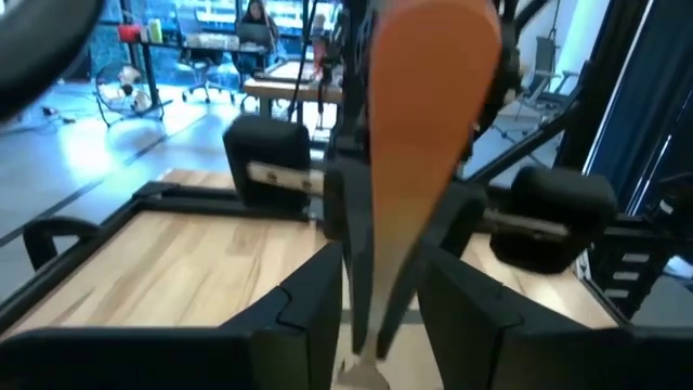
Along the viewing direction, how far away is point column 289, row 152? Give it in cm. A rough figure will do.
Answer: 18 centimeters
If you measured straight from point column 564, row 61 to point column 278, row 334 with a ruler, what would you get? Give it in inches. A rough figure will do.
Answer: 178 inches
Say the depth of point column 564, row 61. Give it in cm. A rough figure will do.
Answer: 367 centimeters
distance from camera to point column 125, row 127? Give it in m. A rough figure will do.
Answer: 3.81 meters
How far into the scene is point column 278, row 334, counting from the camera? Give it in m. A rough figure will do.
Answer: 0.04 meters
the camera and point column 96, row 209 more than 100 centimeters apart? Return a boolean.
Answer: true
